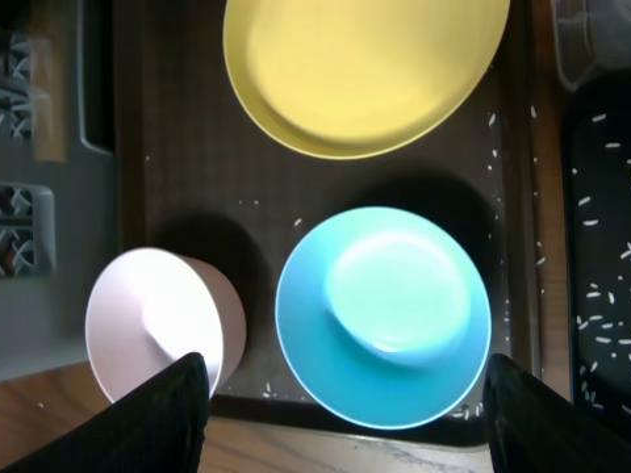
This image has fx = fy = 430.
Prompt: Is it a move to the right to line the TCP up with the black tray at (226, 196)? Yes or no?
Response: no

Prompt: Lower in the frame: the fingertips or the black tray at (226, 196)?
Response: the fingertips

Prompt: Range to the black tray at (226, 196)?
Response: 12.5 inches

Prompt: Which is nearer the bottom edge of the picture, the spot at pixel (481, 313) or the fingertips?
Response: the fingertips

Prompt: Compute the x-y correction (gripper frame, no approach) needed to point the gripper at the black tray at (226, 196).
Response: left by 3.4 inches, then down by 1.4 inches

